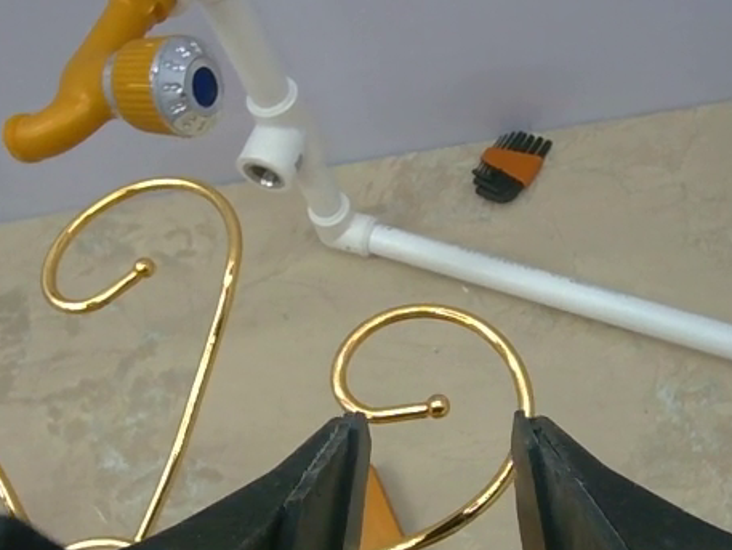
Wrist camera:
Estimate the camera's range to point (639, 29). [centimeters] 51.6 centimeters or so.
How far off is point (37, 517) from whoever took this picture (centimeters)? 53.9 centimeters.
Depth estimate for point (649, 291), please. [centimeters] I'd estimate 51.6 centimeters.
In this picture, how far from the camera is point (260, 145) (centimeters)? 44.8 centimeters or so.
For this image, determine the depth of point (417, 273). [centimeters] 56.6 centimeters, roughly.
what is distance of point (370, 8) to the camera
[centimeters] Approximately 49.8 centimeters.
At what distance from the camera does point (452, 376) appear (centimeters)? Looks like 51.9 centimeters.
